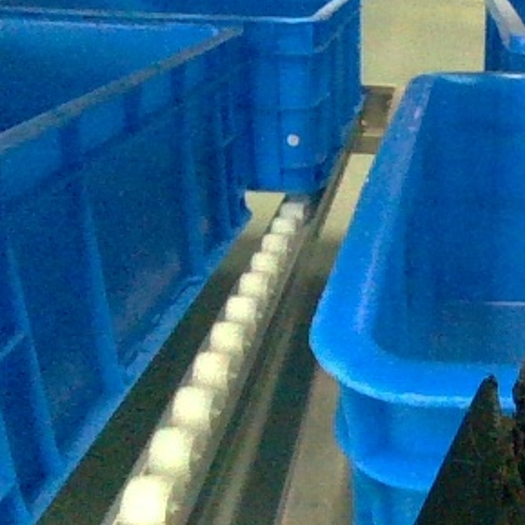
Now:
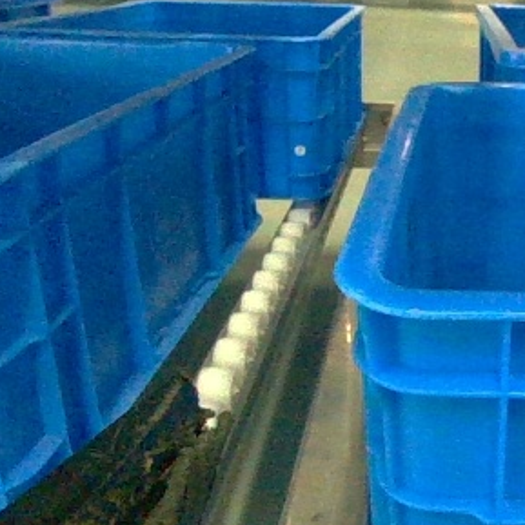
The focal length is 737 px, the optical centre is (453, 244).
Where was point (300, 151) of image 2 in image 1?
[293, 141]
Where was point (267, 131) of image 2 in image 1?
[258, 119]
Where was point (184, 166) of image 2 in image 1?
[160, 163]
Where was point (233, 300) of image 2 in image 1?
[217, 306]
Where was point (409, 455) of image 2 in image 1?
out of view
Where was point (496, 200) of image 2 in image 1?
[504, 202]
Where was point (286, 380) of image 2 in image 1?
[273, 396]
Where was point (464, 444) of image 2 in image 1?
out of view
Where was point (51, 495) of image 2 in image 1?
on the gripper
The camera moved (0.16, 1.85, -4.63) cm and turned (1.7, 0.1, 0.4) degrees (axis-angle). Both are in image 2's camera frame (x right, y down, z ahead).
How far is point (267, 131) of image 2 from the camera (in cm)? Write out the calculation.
In image 1: (258, 119)
Lens distortion: small
With the camera's turn undone = (258, 119) rotated by (-1.7, -0.1, -0.4) degrees = (257, 143)
Disparity in y = 143 - 131 = 12 px
Pixels from centre = 143 - 244 = -101 px
Depth = (focal length * move down - pixels from centre * move ahead) / disparity = (737 * 1.85 - (-101) * (-4.63)) / 12 = (1363.45 - 467.63) / 12 = 895.82 / 12 = 74.7 cm
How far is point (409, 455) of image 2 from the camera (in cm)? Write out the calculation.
In image 1: out of view, so can't triangulate
Depth by eye: about 23.4 cm
